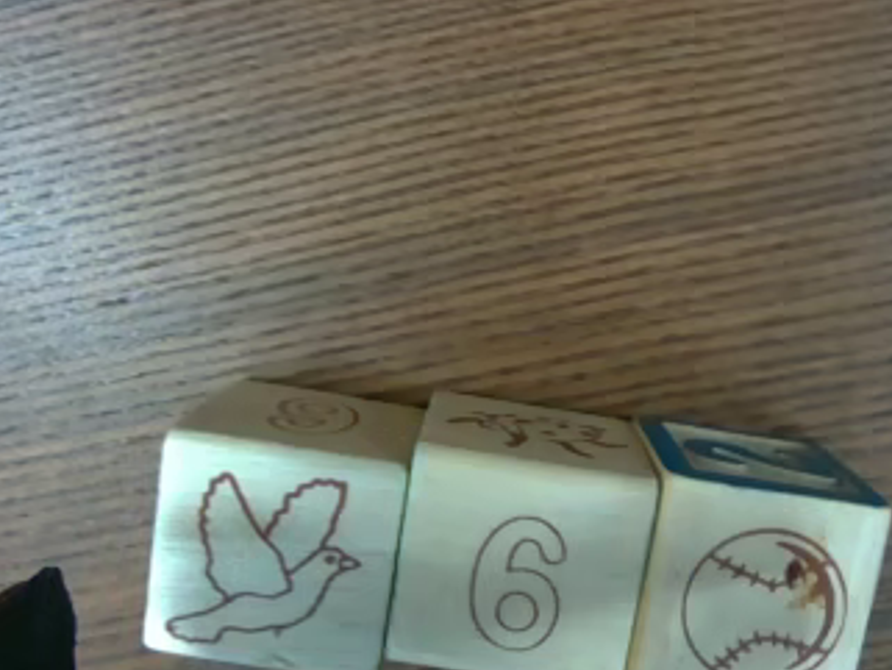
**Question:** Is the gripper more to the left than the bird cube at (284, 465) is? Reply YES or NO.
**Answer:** NO

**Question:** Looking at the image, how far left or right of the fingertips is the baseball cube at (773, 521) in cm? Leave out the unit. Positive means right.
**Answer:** 3.2

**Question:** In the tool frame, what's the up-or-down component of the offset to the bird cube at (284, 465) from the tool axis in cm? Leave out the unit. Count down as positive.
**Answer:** -0.7

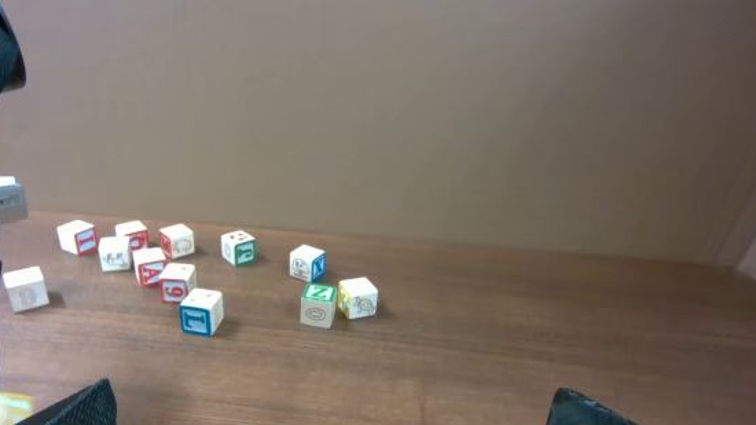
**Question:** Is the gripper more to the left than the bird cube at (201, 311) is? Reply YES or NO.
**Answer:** NO

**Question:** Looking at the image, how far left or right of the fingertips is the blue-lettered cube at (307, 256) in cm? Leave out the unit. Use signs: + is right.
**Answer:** -3.2

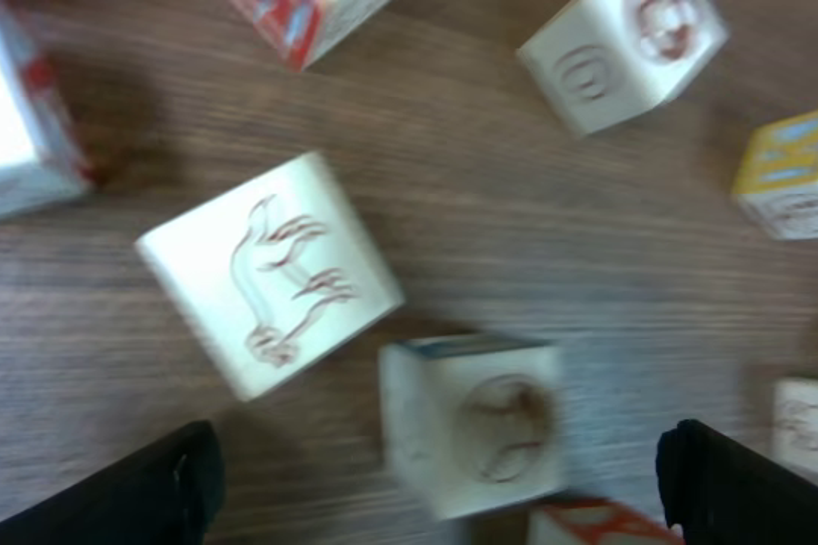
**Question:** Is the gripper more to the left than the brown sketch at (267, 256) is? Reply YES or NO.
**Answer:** NO

